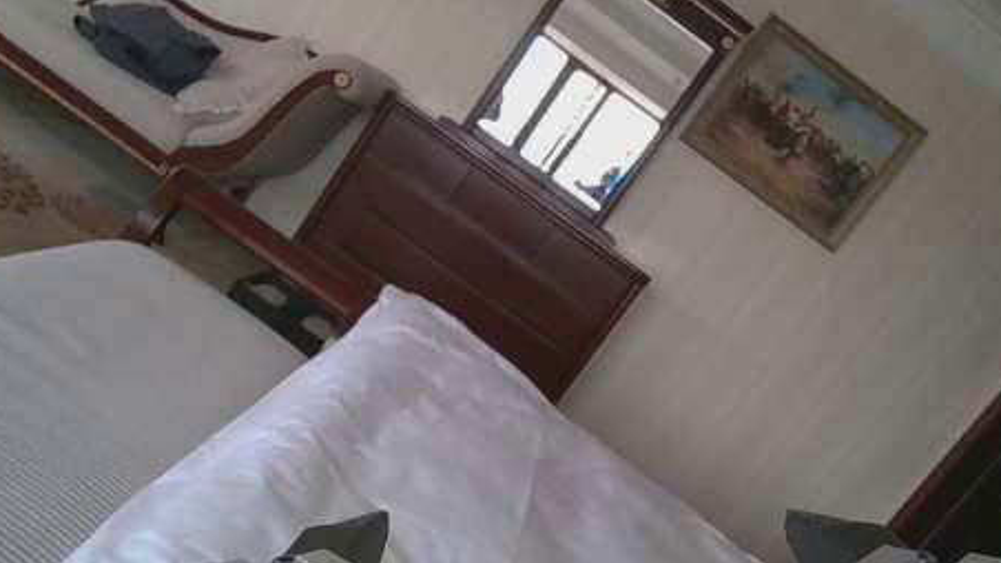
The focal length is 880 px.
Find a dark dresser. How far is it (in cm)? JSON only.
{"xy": [428, 211], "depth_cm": 315.9}
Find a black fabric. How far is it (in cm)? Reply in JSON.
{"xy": [142, 38], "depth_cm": 296.9}
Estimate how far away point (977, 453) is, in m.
3.642
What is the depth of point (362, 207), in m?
3.160
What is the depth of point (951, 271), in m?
3.637
